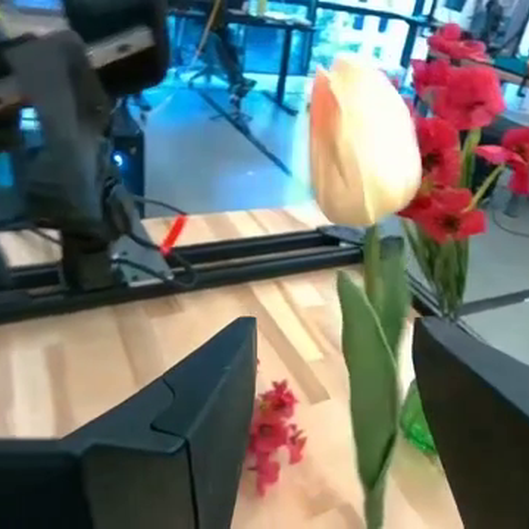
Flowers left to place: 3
whats the distance gripper tips -> the cream tulip located at column 366, row 140
=> About 5.2 centimeters.
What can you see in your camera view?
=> A pale tulip with green leaves stands between two dark gripper jaws over a light wooden table, with red flowers nearby and a robot arm and office space behind.
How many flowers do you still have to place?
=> 3 flowers
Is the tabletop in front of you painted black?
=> No, it's light wood.
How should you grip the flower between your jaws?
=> Gently by the stem, avoiding the petals.
